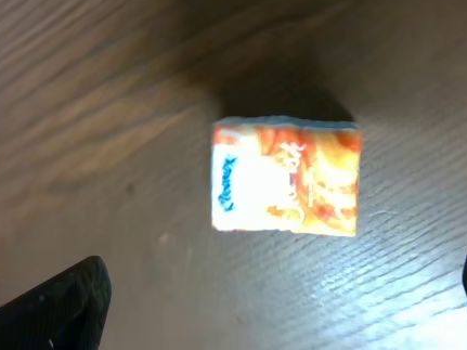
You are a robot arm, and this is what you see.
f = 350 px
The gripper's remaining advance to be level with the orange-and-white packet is 3.0 inches.
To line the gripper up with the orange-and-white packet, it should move 0.1 inches to the right and 0.0 inches up.
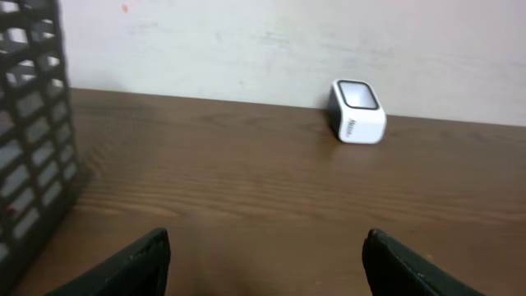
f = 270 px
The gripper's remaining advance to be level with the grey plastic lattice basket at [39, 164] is 4.9 inches.
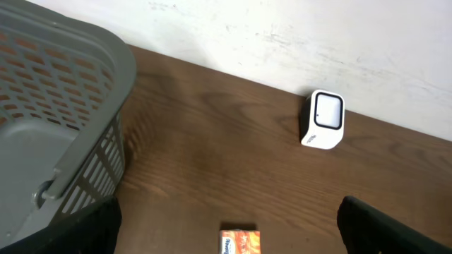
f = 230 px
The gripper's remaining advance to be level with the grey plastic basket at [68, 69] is 10.5 inches.
